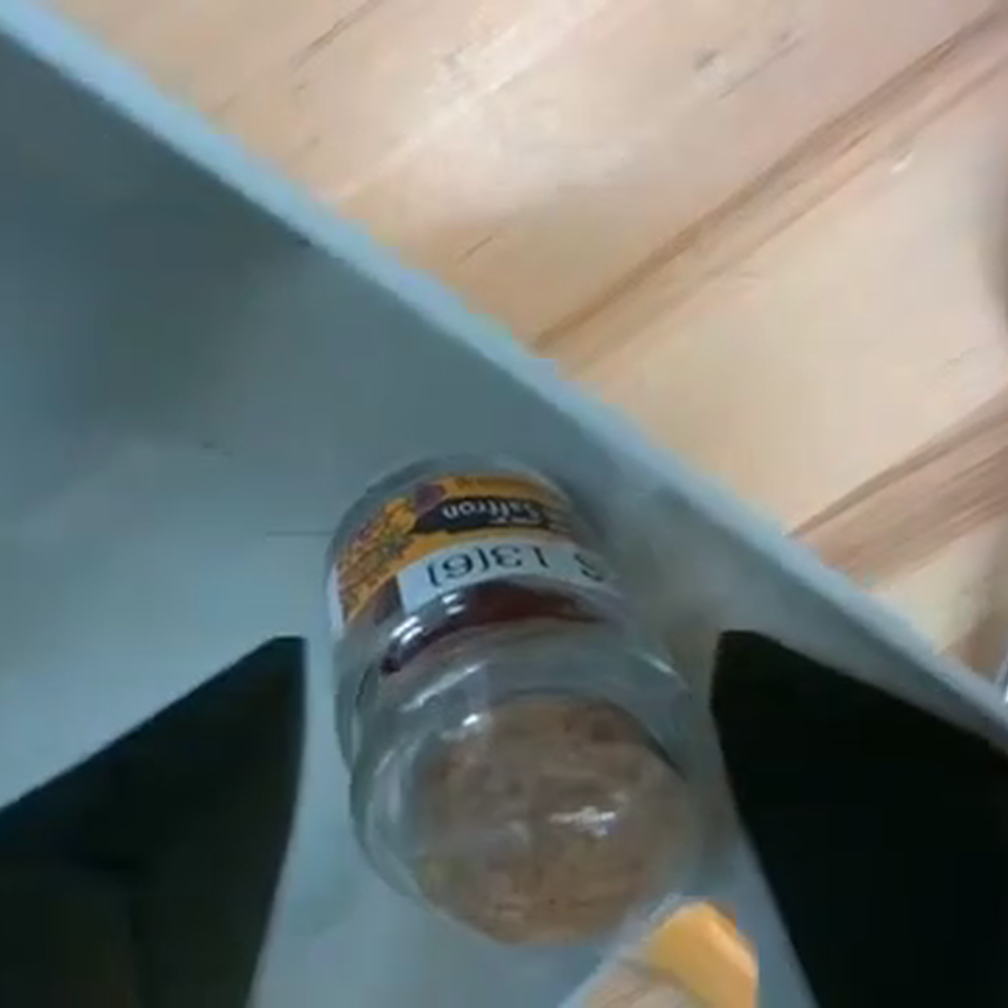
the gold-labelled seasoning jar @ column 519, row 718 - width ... 4 centimetres
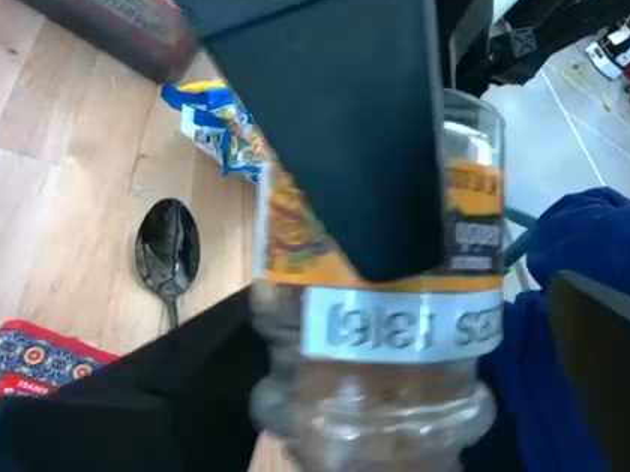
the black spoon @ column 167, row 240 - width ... 4 centimetres
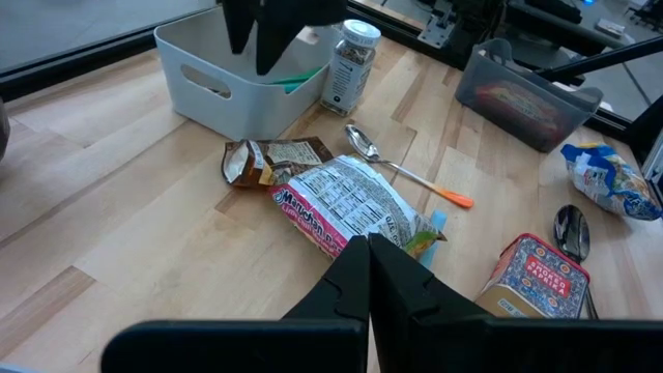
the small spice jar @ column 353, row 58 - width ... 5 centimetres
